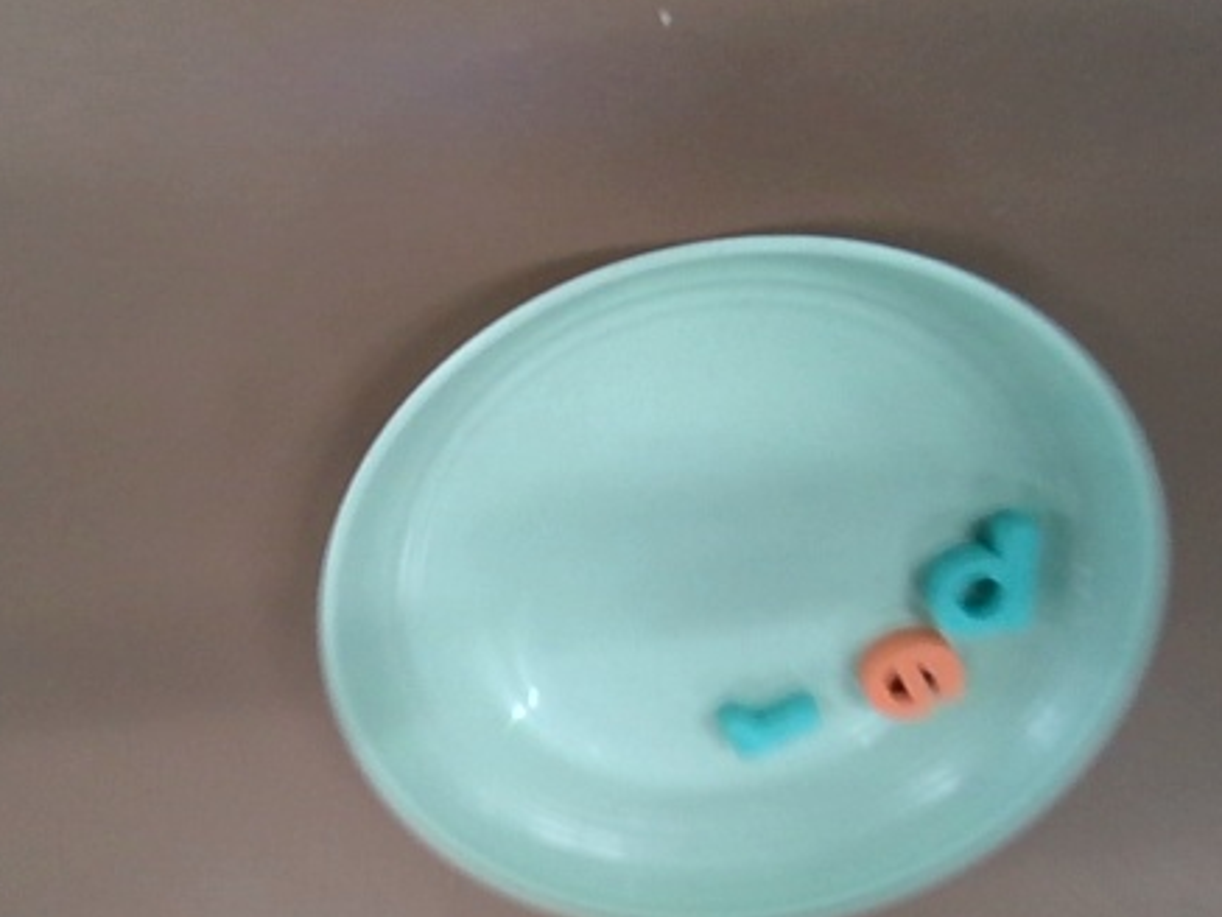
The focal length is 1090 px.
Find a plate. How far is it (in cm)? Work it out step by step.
Location: (720, 473)
Endpoints: (321, 608), (1164, 563)
Size in pixels = √((1164 - 321)² + (608 - 563)²) = 844 px
True size ≈ 19.5 cm
Depth = focal length × true size / size in pixels = 1090 × 19.5 / 844 = 25.2 cm
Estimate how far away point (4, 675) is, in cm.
30.4
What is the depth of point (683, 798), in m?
0.317
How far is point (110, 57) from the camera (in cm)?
21.7
